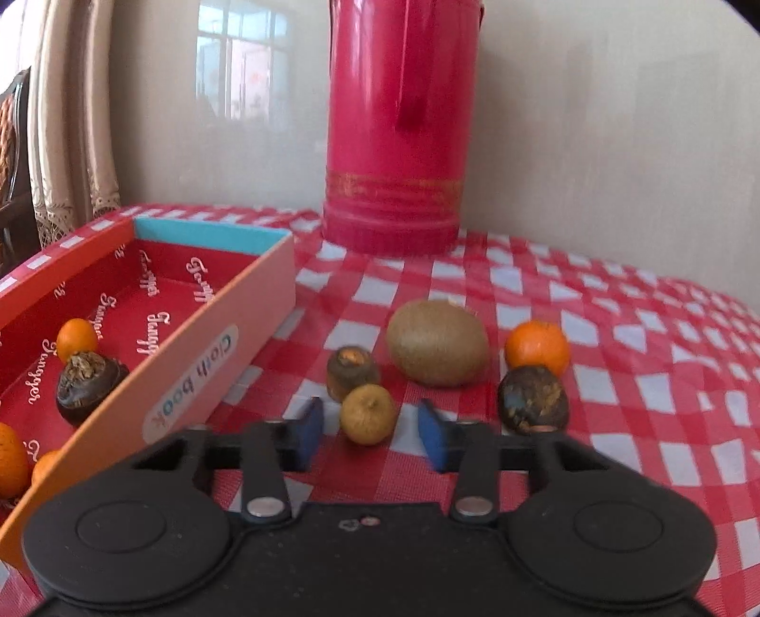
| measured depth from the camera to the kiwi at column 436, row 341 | 0.179m |
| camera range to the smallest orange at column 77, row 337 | 0.162m |
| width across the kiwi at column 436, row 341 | 0.055m |
